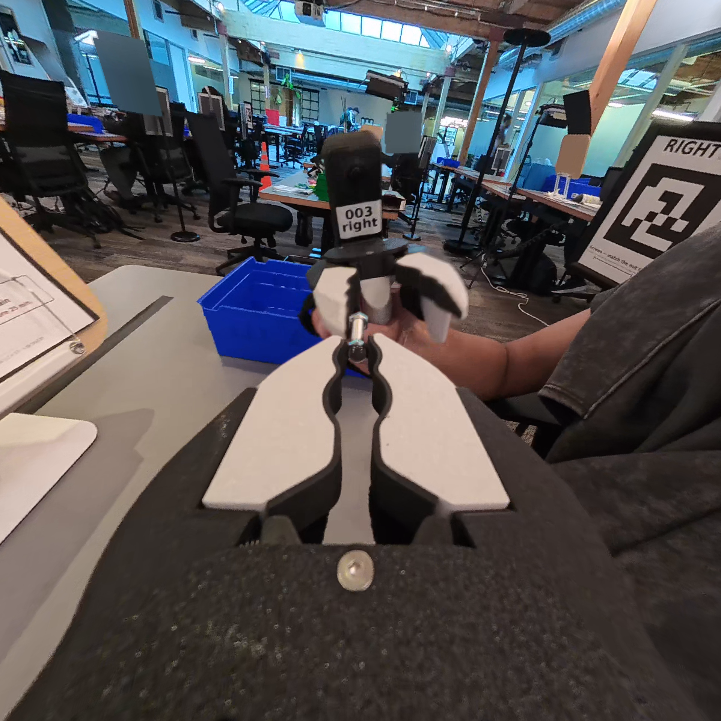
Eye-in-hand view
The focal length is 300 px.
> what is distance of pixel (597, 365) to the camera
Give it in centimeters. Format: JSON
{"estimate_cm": 35.2}
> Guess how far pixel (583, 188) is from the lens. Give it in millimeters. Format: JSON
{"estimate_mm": 2309}
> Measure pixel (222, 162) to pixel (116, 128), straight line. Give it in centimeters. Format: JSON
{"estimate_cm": 163.4}
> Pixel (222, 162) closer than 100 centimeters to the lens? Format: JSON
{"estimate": false}
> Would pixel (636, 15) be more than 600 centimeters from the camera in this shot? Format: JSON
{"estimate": false}
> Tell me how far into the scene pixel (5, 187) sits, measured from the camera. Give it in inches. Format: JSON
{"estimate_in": 80.8}
